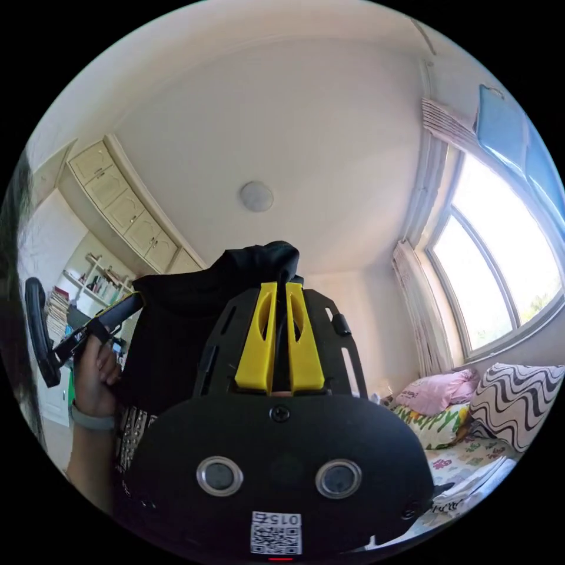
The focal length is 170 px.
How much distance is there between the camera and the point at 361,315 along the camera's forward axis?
248.9 cm

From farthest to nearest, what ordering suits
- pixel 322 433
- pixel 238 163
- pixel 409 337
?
pixel 409 337, pixel 238 163, pixel 322 433

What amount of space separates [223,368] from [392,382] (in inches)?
109.76

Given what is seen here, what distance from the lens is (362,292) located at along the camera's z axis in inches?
104.38

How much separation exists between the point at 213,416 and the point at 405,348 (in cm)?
293.7

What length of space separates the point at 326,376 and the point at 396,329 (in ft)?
9.518

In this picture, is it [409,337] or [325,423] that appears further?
[409,337]

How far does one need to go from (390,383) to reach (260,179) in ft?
10.087

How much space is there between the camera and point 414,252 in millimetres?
2047

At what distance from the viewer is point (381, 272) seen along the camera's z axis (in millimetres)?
2750

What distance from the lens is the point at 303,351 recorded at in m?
0.071

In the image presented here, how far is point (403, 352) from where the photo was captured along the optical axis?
81.02 inches

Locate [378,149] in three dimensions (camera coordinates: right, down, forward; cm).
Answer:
(90.3, -131.2, 110.3)

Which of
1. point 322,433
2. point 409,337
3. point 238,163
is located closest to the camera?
point 322,433

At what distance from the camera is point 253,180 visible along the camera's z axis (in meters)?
1.439

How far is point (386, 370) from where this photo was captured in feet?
6.601

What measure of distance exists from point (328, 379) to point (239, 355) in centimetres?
4.0

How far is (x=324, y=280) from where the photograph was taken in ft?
9.414

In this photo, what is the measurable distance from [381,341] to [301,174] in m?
2.494

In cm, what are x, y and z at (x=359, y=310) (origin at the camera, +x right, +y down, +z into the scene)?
(122.4, 38.7, 253.5)

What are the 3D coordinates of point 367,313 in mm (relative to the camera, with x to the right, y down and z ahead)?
(1354, 434, 2488)

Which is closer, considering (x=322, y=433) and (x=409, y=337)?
(x=322, y=433)
